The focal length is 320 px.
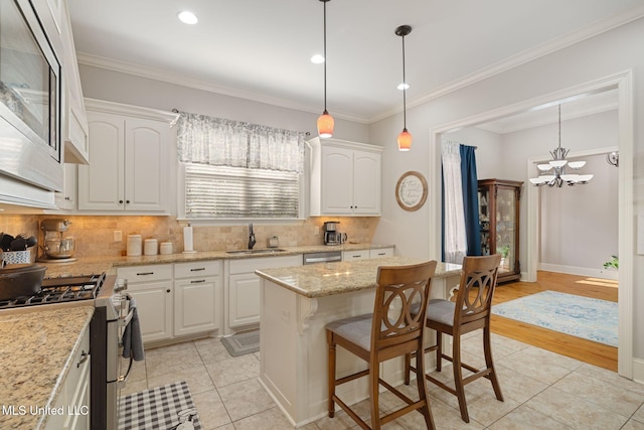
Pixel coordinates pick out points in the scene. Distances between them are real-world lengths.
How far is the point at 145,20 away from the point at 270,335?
2.79 m

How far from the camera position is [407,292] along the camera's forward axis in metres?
2.45

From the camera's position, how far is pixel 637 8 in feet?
8.20

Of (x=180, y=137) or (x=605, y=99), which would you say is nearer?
(x=180, y=137)

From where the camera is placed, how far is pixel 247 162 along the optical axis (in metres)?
4.15

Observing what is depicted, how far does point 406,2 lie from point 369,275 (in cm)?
214

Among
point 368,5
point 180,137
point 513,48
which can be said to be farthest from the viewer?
point 180,137

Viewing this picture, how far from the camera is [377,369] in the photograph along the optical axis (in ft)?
5.81

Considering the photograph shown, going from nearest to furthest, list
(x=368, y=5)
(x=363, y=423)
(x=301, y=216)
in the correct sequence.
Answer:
(x=363, y=423), (x=368, y=5), (x=301, y=216)

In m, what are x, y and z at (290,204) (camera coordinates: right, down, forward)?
(-0.46, -0.15, 4.55)

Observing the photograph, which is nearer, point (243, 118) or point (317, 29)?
point (317, 29)

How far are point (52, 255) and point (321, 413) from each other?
108 inches

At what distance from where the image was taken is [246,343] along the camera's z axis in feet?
10.9

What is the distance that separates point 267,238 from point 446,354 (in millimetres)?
2606

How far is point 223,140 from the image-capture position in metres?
3.97

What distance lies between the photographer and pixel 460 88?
152 inches

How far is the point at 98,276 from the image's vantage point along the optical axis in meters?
2.21

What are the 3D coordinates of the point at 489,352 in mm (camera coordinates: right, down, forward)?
(1231, 1013, 2318)

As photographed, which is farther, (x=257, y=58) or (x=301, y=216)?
(x=301, y=216)

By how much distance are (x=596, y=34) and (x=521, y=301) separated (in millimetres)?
3666

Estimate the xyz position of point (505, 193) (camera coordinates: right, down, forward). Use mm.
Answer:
(3542, -408, 6086)

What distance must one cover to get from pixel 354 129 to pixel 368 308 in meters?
3.60

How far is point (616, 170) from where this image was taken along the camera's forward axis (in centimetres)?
632
